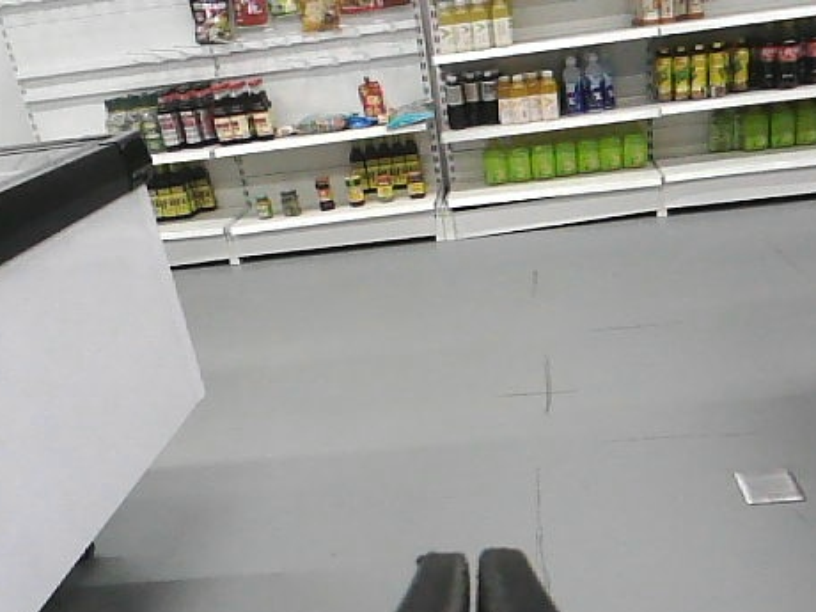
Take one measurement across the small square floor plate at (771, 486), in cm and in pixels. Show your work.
True span: about 12.0 cm
Edges: (739, 489), (799, 484)
Span in the image = sqrt((799 - 739)^2 + (489 - 484)^2) = 60 px
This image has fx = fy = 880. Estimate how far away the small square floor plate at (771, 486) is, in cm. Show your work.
Depth = focal length * true span / span in the image = 880 * 12.0 / 60 = 176.0 cm
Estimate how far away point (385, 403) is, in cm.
237.8
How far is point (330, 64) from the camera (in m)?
3.817
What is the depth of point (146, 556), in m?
1.857
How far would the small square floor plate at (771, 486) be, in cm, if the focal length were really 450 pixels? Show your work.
Depth = focal length * true span / span in the image = 450 * 12.0 / 60 = 90.0 cm
